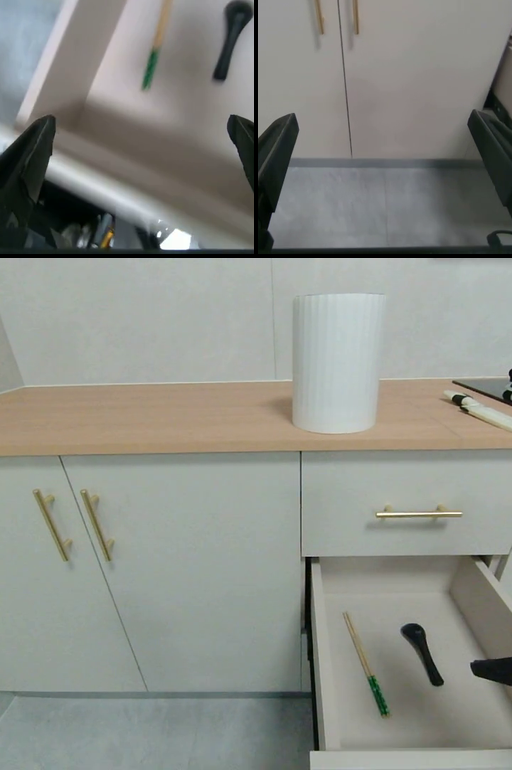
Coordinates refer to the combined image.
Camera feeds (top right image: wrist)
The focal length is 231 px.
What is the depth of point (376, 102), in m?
0.687
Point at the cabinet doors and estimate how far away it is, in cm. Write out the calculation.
Location: (410, 63)
Edge pixels: (346, 79), (492, 79)
Apparent size = 492 − 346 = 146 px
Real size ≈ 40.3 cm
Distance from the camera = focal length × real size ÷ apparent size = 231 × 40.3 ÷ 146 = 63.8 cm
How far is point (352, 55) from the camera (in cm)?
58.9
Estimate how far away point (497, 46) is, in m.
0.568
